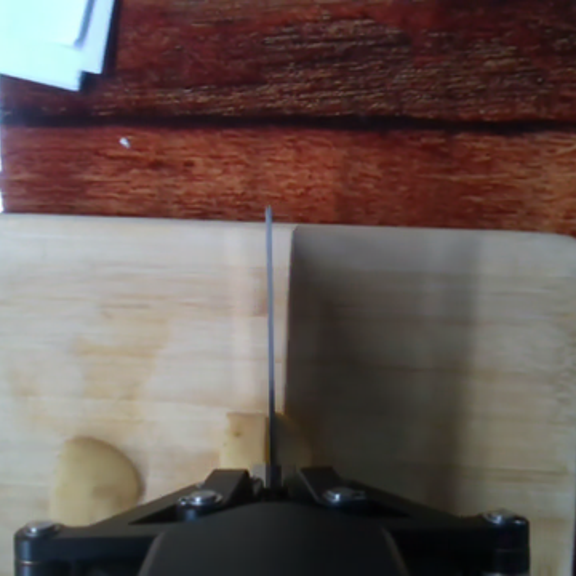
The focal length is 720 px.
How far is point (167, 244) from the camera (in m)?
0.305
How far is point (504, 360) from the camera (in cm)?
29.6
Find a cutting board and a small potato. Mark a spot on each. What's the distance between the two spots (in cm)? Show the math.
Cutting board: pixel (16, 333), depth ≈ 31.2 cm
Small potato: pixel (98, 485), depth ≈ 30.4 cm
Difference across the image ≈ 7.3 cm
Depth difference = 31.2 - 30.4 = 0.8 cm
Distance = √(difference across the image² + depth difference²) = √(7.3² + 0.8²) = 7.3 cm
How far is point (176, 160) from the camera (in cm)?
31.9
